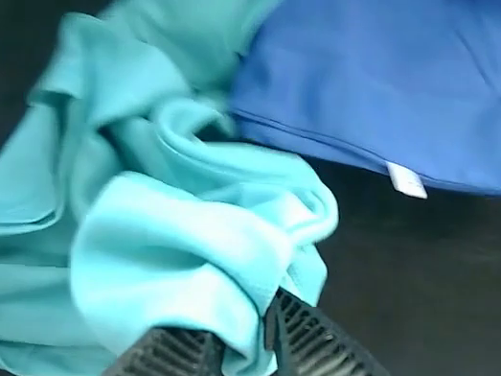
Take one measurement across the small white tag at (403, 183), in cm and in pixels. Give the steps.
Real size: about 1.3 cm
Endpoints: (400, 192), (410, 170)
Size in pixels = sqrt((410 - 400)^2 + (192 - 170)^2) = 24 px
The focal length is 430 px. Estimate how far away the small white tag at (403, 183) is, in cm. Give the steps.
Distance from the camera = focal length * real size / size in pixels = 430 * 1.3 / 24 = 23.3 cm
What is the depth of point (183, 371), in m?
0.095
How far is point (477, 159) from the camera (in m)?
0.228
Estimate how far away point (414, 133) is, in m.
0.228
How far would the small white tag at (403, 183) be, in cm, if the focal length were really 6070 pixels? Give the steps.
Distance from the camera = focal length * real size / size in pixels = 6070 * 1.3 / 24 = 328.8 cm
